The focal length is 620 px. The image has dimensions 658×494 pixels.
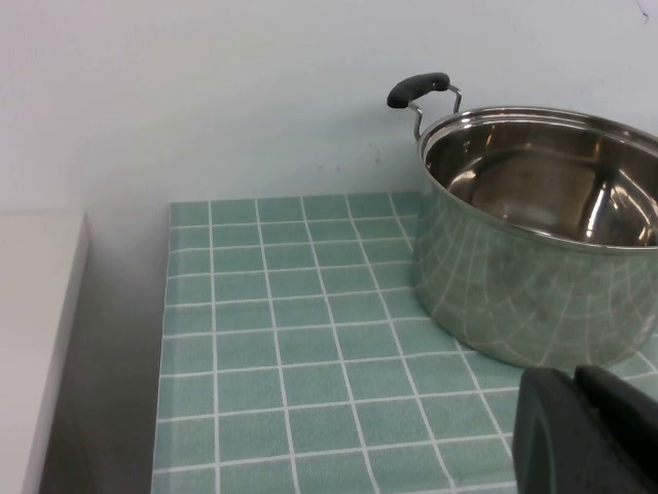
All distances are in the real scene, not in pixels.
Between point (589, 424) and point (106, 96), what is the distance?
57.4 cm

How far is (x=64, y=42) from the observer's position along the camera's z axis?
54.5 centimetres

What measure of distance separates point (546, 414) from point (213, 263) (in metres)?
0.508

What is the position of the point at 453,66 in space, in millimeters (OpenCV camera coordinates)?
(128, -189, 623)

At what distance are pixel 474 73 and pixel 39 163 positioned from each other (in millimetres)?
440

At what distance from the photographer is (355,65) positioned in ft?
1.980

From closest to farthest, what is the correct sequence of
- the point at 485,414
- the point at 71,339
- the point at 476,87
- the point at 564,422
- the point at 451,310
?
the point at 564,422
the point at 485,414
the point at 451,310
the point at 476,87
the point at 71,339

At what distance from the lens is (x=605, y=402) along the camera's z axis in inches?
3.78

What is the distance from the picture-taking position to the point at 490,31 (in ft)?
1.990

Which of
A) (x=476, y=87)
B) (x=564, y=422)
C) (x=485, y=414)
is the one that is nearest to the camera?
(x=564, y=422)

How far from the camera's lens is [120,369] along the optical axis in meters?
0.790

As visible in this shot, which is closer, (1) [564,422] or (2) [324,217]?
(1) [564,422]

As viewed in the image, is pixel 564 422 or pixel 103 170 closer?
pixel 564 422

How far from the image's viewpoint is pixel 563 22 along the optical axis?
613mm

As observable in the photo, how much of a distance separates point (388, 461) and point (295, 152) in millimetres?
348

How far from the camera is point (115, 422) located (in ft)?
2.784

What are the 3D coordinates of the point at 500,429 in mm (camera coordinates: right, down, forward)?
(123, 123, 439)

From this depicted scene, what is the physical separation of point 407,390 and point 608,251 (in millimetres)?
171

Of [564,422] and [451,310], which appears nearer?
[564,422]

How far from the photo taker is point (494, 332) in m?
0.479

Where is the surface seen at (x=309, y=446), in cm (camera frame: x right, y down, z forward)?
(-1.0, 12.9, 42.2)

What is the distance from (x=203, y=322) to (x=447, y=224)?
21.4cm

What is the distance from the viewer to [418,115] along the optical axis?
0.613 meters
